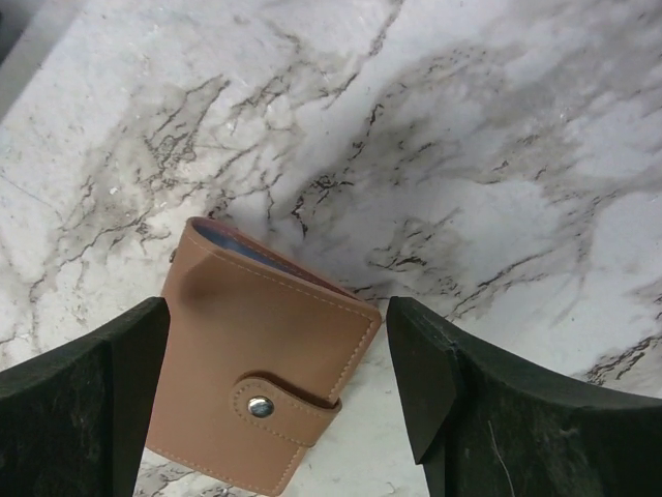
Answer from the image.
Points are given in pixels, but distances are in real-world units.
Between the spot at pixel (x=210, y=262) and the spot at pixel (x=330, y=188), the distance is 1.9 inches.
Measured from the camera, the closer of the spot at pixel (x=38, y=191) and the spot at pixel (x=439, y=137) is the spot at pixel (x=439, y=137).
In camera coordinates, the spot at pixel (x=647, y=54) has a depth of 5.1 inches.
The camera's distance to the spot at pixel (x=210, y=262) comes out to 5.9 inches.
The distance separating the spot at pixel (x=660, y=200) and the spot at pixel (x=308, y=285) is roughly 4.4 inches.
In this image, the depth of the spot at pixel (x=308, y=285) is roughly 5.9 inches.
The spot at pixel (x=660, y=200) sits 5.7 inches from the camera.
